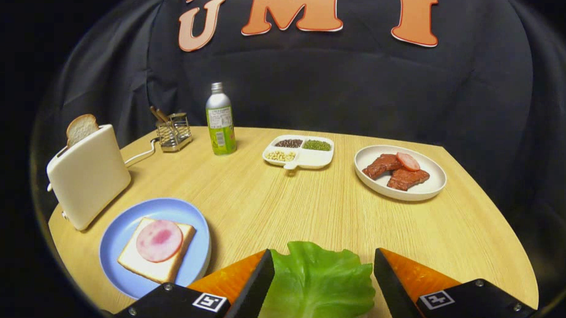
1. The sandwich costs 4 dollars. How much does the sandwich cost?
4 dollars
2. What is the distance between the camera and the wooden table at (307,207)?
The depth is 309 millimetres.
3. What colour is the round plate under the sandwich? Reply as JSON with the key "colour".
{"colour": "blue"}
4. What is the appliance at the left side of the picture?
It is a toaster with a slice of bread sticking out of the top.
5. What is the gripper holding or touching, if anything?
The gripper appears to be holding a green lettuce leaf between its fingers.
